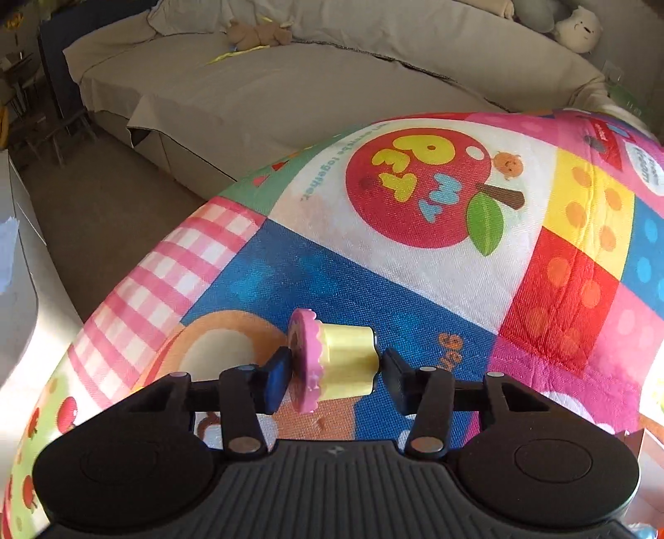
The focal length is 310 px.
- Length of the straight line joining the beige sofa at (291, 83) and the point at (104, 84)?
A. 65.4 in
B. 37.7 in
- B.
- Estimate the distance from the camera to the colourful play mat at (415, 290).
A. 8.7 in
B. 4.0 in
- A.
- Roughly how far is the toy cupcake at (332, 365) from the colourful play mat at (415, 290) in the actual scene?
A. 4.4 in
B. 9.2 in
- A.
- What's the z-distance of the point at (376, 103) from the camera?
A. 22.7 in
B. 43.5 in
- A.
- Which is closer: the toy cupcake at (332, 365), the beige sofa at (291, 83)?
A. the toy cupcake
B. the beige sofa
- A.
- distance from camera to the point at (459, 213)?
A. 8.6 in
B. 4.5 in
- A.
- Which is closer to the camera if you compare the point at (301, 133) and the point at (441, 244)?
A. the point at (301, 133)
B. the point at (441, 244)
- B.
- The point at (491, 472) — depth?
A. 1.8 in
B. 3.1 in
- A.
